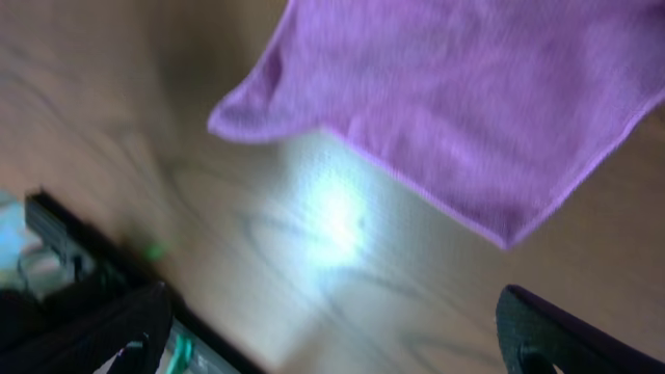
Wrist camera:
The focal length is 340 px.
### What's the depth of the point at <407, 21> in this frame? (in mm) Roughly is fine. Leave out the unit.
231

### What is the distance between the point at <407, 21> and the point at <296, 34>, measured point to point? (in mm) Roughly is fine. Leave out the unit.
87

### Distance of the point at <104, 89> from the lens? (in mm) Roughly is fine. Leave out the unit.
386

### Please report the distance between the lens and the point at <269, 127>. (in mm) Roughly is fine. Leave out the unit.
267

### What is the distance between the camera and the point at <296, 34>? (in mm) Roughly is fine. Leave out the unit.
265

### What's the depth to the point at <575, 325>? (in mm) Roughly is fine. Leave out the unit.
68

